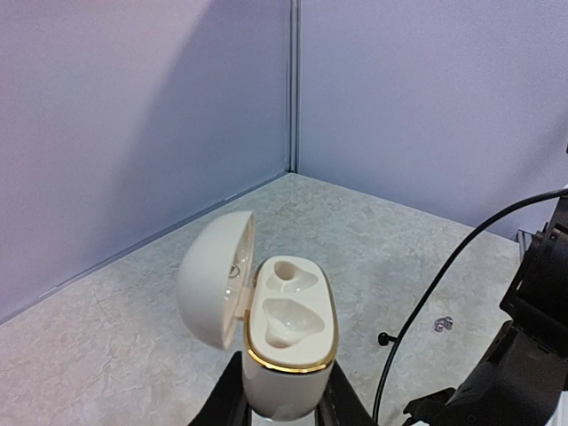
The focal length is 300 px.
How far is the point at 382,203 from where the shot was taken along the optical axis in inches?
30.04

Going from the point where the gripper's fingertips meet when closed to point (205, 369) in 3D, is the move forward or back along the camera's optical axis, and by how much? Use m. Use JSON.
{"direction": "forward", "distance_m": 0.254}

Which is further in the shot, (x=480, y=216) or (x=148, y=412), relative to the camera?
(x=480, y=216)

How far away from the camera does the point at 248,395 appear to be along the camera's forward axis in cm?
6.9

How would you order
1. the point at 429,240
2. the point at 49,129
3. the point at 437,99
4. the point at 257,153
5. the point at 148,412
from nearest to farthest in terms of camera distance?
the point at 148,412 < the point at 49,129 < the point at 429,240 < the point at 437,99 < the point at 257,153

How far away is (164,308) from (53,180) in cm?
30.1

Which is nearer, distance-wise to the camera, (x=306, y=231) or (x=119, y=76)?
(x=119, y=76)

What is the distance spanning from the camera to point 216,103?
69.1 cm

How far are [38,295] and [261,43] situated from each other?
2.630 ft

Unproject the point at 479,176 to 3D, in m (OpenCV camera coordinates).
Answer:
(0.510, -0.083, 0.660)

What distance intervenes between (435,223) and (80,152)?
30.85 inches

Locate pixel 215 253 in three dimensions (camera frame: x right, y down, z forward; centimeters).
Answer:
(-1.8, 1.2, 8.0)

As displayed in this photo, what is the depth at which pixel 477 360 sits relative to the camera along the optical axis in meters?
0.331

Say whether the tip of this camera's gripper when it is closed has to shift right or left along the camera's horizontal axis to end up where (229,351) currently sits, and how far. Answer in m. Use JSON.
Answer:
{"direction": "left", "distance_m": 0.071}

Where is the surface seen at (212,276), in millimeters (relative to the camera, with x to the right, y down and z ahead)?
(-18, 17, 75)

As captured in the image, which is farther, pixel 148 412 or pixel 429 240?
pixel 429 240

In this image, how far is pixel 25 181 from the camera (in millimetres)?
385

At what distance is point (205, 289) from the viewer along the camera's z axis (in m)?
0.074

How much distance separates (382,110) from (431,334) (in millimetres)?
593

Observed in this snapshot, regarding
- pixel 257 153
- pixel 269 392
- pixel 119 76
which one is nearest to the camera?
pixel 269 392

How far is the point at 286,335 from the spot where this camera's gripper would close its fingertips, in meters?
0.033

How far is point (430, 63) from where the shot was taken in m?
0.632

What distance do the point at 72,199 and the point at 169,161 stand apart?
233 mm

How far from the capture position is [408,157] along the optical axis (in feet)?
2.526

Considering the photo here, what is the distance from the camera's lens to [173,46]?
0.544 metres

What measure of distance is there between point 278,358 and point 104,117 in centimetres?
56.8

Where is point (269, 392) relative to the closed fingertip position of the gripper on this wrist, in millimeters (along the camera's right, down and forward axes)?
(-3, -9, -30)
